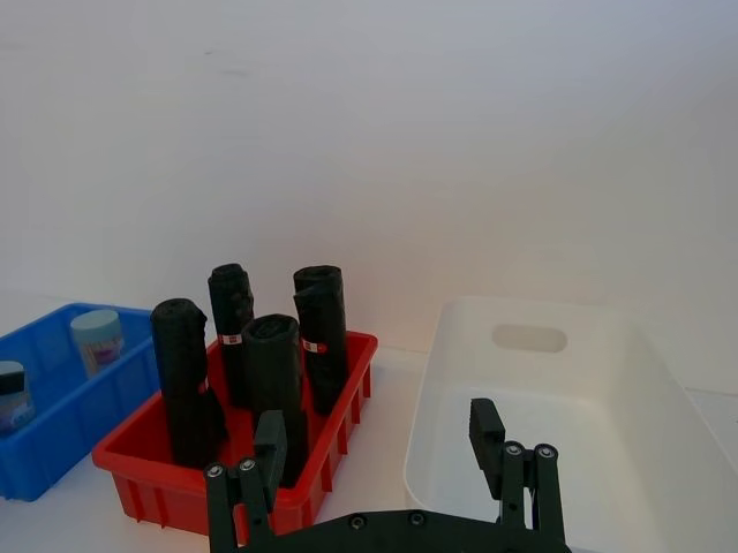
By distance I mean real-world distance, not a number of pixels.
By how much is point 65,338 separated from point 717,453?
0.681 metres

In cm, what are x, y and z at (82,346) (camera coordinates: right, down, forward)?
(-32.6, 7.9, 51.5)

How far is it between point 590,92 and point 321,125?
11.44 inches

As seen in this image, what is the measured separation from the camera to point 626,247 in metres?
0.490

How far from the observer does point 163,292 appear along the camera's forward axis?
0.707 m

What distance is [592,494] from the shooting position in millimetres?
386

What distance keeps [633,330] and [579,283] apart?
0.329 feet

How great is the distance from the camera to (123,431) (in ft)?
1.216

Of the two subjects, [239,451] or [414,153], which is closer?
[239,451]

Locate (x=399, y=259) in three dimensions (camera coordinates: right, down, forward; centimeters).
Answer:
(4.0, -2.2, 57.6)

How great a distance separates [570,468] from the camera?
413 mm

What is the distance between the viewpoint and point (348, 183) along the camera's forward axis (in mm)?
556

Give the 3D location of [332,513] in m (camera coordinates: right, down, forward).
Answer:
(-0.030, 0.202, 0.385)

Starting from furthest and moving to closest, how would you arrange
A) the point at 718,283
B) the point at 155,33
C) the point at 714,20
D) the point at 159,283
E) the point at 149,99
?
the point at 159,283
the point at 149,99
the point at 155,33
the point at 718,283
the point at 714,20

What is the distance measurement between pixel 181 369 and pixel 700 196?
517mm

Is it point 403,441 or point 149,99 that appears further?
point 149,99

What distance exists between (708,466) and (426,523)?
288mm

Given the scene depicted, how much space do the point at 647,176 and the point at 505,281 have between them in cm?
18.3

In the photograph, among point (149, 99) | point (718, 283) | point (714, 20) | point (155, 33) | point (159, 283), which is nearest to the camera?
point (714, 20)

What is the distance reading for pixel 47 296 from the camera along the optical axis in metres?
0.778

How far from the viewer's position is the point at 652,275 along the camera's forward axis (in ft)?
1.620

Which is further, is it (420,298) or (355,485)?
(420,298)

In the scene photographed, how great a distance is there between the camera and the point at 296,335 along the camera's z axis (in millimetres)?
347
